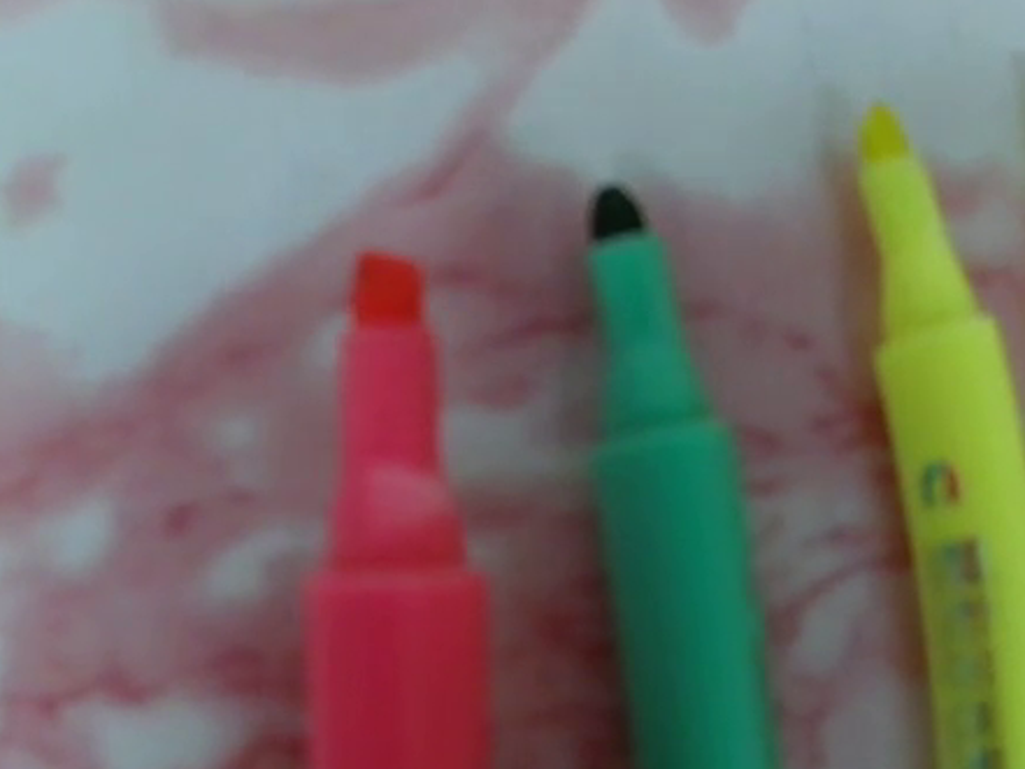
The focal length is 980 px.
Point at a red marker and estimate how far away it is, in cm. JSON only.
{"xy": [398, 600], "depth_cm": 7.6}
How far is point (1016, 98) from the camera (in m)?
0.103
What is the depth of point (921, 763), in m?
0.093
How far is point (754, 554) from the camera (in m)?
0.098
